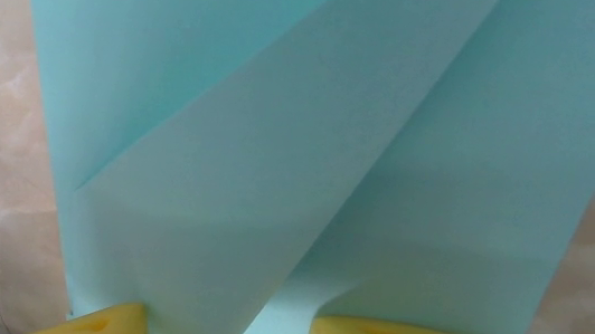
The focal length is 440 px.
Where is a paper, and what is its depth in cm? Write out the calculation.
Pixel: (235, 68)
Edges: (52, 152), (586, 152)
Span in the image = 586 − 52 = 534 px
True span ≈ 8.9 cm
Depth = focal length × true span / span in the image = 440 × 8.9 / 534 = 7.3 cm
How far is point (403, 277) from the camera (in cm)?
7.4
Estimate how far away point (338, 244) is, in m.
0.075
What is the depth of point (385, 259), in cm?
7.3
